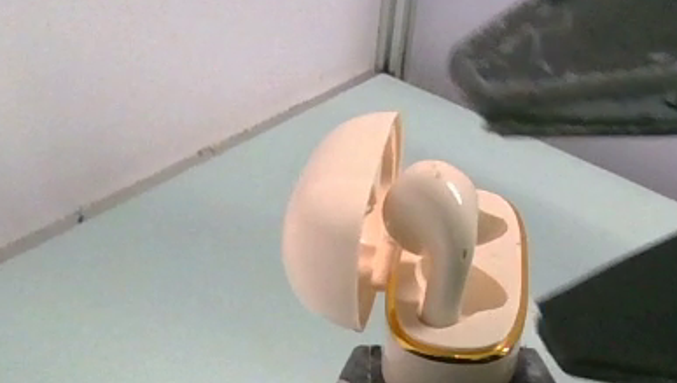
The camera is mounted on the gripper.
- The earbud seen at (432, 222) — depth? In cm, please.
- Roughly 10.6 centimeters from the viewpoint.
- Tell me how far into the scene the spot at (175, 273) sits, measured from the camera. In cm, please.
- Estimated at 58.2 centimeters.
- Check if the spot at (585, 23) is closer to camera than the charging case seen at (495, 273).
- Yes
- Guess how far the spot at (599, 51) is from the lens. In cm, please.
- Maybe 7.4 centimeters.
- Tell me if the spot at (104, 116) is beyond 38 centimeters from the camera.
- Yes
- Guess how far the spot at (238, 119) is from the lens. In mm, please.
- Somewhere near 763 millimeters.
